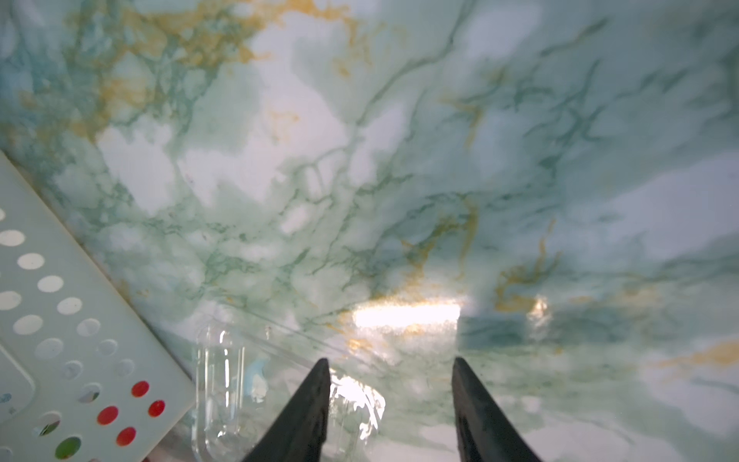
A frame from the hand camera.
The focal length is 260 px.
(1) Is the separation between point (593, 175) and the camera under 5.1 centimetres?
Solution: No
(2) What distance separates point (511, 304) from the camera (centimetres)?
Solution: 9.0
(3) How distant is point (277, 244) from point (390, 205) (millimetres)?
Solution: 55
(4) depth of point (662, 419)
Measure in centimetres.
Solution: 8.7
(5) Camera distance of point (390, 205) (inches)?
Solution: 3.6
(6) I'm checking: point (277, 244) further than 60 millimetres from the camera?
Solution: Yes
